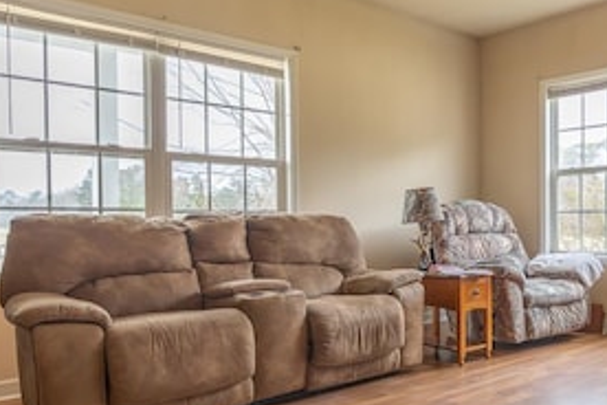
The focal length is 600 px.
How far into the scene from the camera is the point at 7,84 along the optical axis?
3.66m

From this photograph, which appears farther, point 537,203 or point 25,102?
point 537,203

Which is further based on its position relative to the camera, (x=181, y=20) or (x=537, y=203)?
(x=537, y=203)

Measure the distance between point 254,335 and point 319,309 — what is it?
404 mm

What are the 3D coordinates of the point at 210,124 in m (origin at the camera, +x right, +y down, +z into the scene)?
(-0.54, -0.49, 4.19)

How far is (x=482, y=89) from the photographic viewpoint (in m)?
5.45

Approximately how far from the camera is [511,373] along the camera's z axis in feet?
11.0

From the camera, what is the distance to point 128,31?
391 centimetres

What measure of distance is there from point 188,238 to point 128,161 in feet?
2.08

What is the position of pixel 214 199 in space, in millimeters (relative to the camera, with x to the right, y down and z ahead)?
(-520, -11, 4183)

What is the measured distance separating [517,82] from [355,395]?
329 cm

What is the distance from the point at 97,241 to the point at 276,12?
6.54ft

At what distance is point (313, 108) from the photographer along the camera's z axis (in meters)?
4.51

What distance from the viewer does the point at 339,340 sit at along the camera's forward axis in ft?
10.5

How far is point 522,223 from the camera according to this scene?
505 cm

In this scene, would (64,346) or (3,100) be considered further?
(3,100)

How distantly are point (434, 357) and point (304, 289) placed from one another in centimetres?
100

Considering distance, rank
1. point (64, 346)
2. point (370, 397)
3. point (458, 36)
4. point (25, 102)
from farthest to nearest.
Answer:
1. point (458, 36)
2. point (25, 102)
3. point (370, 397)
4. point (64, 346)

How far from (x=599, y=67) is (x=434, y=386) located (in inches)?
115

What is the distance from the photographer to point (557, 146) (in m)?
4.87

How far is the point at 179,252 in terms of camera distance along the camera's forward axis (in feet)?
11.7

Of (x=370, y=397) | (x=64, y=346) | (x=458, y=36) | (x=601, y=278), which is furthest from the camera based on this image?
(x=458, y=36)

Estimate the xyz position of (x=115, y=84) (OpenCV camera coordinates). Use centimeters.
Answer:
(-102, -67, 392)
